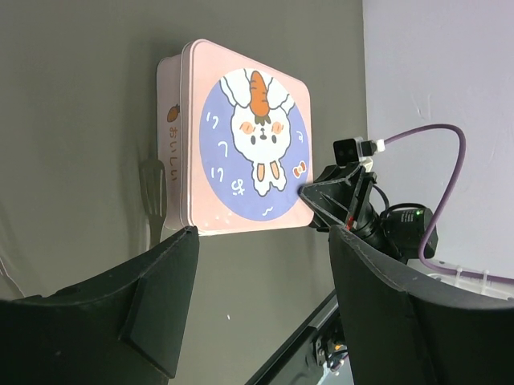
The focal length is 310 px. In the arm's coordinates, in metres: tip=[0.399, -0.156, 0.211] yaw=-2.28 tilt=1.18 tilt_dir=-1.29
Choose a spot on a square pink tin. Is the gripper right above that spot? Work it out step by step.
Square pink tin: pixel (234, 115)
Spot straight below the gripper: (87, 218)
Gap right in the picture ≈ 0.118 m
Gap up in the picture ≈ 0.101 m
Picture right, in the arm's axes = (cos(yaw), sin(yaw)) = (cos(-2.28), sin(-2.28)) = (-0.651, -0.759)
Picture up, in the arm's axes = (-sin(yaw), cos(yaw)) = (0.759, -0.651)
Move = gap right * picture right + gap up * picture up = 0.118 * (-0.651, -0.759) + 0.101 * (0.759, -0.651) = (0.000, -0.155) m
Target = tip + move = (0.399, -0.156) + (0.000, -0.155) = (0.399, -0.311) m
Distance to move = sqrt(0.000^2 + (-0.155)^2) = 0.155 m
Lined up (within 0.02 m)? 0.155 >= 0.02, so no
